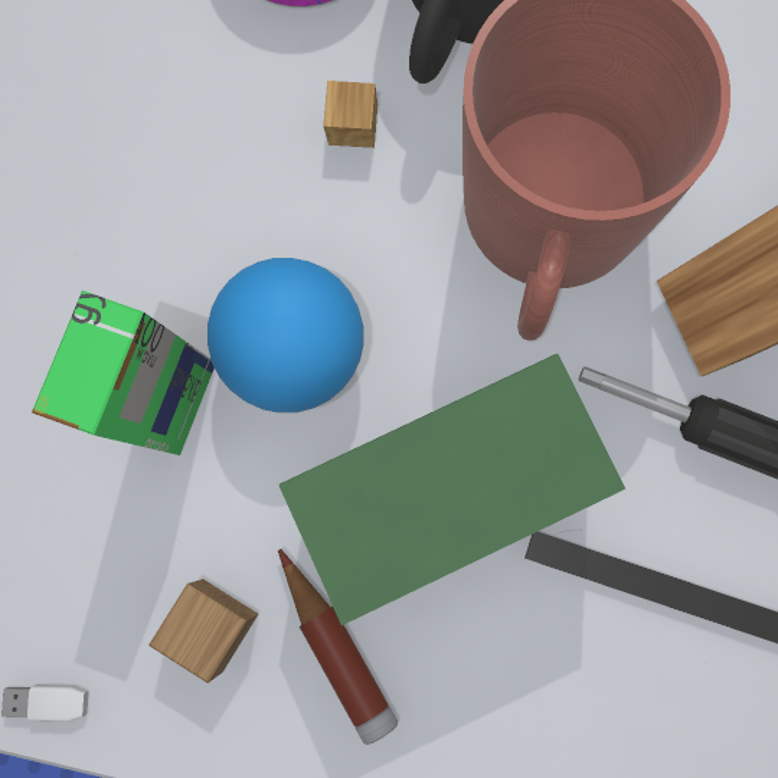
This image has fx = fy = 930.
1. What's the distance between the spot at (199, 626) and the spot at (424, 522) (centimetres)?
11.7
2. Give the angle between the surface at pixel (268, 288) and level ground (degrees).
24
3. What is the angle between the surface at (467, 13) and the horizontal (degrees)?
86
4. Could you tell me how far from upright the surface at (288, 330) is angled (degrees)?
78
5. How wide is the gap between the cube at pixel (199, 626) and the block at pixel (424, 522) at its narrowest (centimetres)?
4.3
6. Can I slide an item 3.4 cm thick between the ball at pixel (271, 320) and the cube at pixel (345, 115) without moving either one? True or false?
True.
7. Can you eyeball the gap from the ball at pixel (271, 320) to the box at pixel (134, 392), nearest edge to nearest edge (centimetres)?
0.5
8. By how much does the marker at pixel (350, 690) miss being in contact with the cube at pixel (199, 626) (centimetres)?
1.7
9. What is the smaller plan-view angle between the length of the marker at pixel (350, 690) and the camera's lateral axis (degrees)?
60
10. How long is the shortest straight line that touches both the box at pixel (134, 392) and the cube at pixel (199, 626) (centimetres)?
5.7
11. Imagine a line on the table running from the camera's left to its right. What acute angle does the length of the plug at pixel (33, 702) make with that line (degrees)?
2
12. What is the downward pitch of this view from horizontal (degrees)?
82
